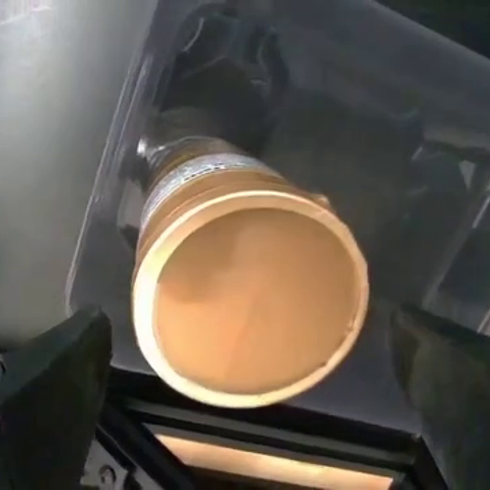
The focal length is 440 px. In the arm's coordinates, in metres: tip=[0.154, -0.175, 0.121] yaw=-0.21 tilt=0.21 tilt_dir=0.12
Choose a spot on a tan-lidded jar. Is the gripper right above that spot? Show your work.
Tan-lidded jar: pixel (244, 294)
Going straight down, the gripper lands at: (241, 318)
Gap right in the picture ~ 0.001 m
Gap up in the picture ~ 0.006 m
Picture right, in the arm's axes = (cos(yaw), sin(yaw)) = (cos(-0.21), sin(-0.21)) = (0.978, -0.208)
Picture up, in the arm's axes = (-sin(yaw), cos(yaw)) = (0.208, 0.978)
Move = gap right * picture right + gap up * picture up = 0.001 * (0.978, -0.208) + 0.006 * (0.208, 0.978) = (0.002, 0.006) m
Goal = tip + move = (0.154, -0.175) + (0.002, 0.006) = (0.156, -0.169) m
Length of the move = sqrt(0.002**2 + 0.006**2) = 0.006 m
Lined up (within 0.02 m)? 0.006 < 0.02, so yes
